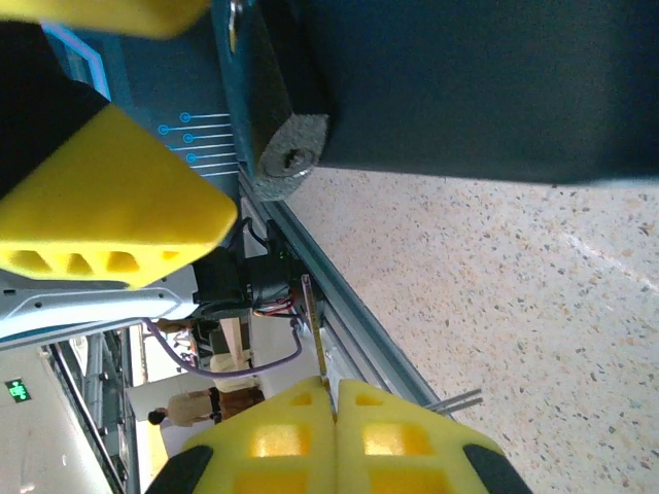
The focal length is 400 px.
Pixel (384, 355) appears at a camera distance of 35.8 cm.
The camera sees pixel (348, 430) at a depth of 6.8 cm.
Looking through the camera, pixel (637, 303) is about 15.2 cm away.
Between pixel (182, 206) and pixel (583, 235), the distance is 15.6 cm.
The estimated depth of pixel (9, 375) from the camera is 430.4 cm.
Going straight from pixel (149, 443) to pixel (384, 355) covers 609.9 cm.
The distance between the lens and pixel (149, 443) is 535.1 cm.
